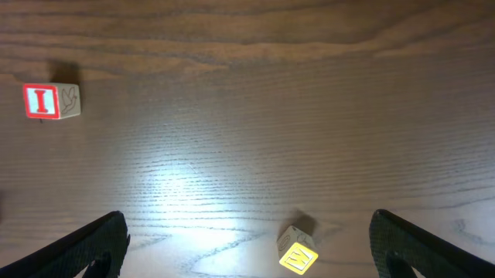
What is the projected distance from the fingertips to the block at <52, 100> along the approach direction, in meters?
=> 0.138 m
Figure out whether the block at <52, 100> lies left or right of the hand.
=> left
